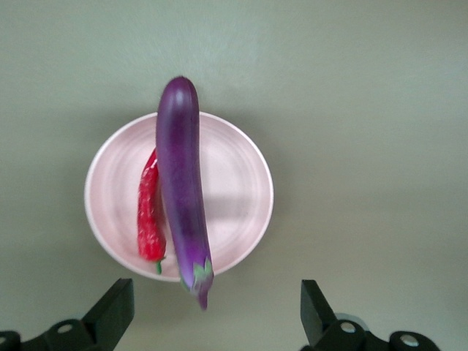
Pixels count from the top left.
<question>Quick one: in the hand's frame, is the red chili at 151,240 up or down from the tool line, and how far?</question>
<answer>Down: 2.2 cm</answer>
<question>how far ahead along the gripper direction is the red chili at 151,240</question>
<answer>15.4 cm</answer>
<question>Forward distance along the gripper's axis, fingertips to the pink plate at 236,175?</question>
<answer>17.5 cm</answer>
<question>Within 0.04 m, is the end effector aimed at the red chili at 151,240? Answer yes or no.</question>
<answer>No</answer>
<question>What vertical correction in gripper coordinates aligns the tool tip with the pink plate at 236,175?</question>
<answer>Up: 5.0 cm</answer>
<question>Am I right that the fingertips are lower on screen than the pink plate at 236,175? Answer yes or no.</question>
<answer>Yes</answer>
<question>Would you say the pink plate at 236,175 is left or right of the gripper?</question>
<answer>Right</answer>
